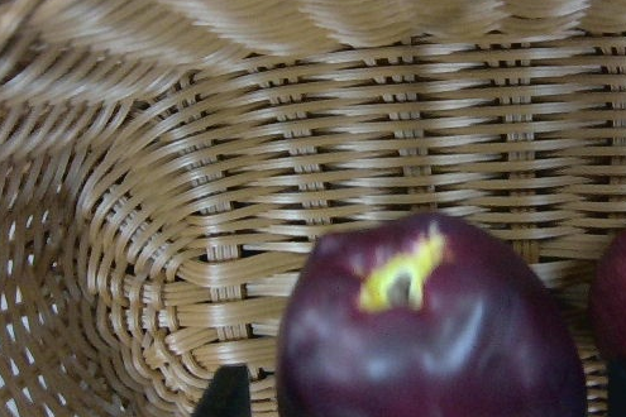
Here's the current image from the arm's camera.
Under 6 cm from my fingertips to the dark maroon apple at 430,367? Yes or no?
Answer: Yes.
